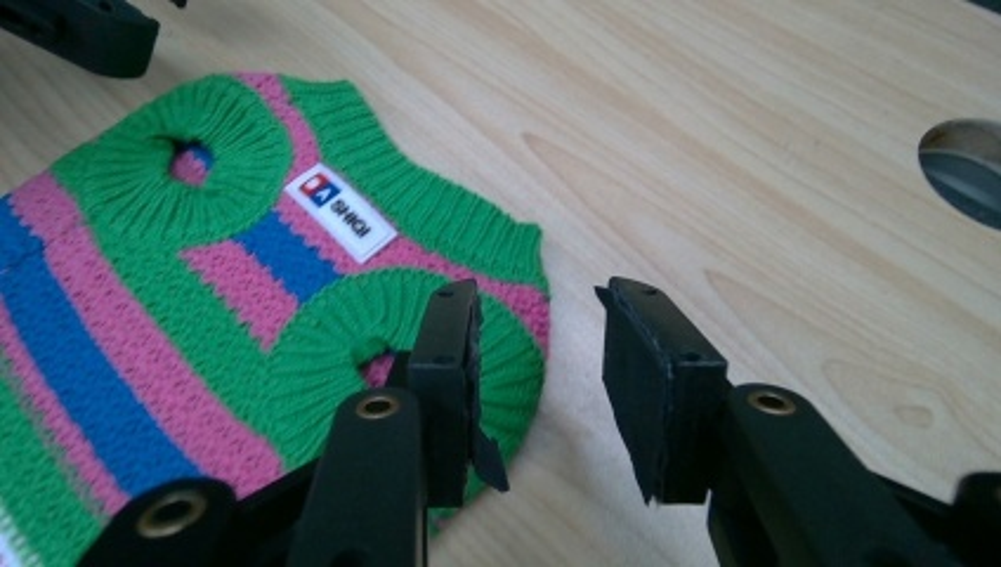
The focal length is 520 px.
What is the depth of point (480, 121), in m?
0.183
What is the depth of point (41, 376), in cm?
13.1
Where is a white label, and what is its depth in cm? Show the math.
Location: (322, 192)
Edges: (323, 228), (358, 192)
Apparent size = √((358 − 323)² + (228 − 192)²) = 50 px
True size ≈ 1.5 cm
Distance from the camera = focal length × true size ÷ apparent size = 520 × 1.5 ÷ 50 = 15.6 cm
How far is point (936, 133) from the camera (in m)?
0.178
